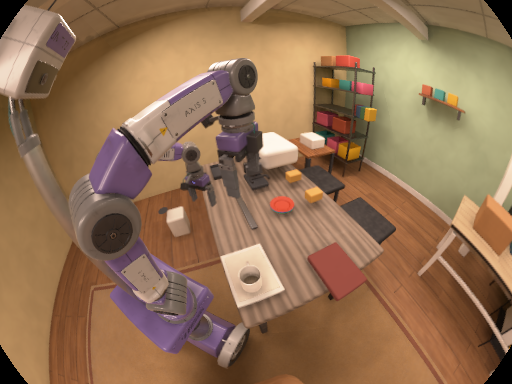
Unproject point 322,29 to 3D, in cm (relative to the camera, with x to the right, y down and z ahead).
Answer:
(114.8, -280.4, 204.6)

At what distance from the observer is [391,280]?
1.243 m

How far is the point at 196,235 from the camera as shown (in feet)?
6.441

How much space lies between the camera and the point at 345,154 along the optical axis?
100.03 inches

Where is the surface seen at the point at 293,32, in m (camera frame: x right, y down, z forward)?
(0.588, -2.501, 1.991)

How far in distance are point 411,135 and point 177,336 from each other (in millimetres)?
3346

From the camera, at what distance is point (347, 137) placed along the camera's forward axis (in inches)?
92.69

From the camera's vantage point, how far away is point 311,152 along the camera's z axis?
215.4 cm

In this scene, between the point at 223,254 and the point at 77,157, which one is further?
the point at 77,157

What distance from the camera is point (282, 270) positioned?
76.3cm

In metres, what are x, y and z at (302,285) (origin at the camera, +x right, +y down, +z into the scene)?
(0.202, 0.406, 0.690)

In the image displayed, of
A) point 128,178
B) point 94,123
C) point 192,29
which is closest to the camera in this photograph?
point 128,178

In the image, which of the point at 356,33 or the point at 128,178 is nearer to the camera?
the point at 128,178

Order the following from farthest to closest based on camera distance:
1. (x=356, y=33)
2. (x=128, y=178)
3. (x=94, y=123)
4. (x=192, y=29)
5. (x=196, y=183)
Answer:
(x=356, y=33) → (x=94, y=123) → (x=192, y=29) → (x=196, y=183) → (x=128, y=178)

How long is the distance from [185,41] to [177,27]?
25.6cm

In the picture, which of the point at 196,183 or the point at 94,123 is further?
the point at 94,123

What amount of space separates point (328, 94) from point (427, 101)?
71.43 inches

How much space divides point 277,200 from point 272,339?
105.6cm

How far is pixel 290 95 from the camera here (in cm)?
262.1

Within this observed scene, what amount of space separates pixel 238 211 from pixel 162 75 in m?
2.117

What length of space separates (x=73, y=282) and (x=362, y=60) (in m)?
5.639

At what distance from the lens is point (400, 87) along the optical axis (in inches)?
70.64

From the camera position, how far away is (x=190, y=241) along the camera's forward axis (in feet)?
6.209
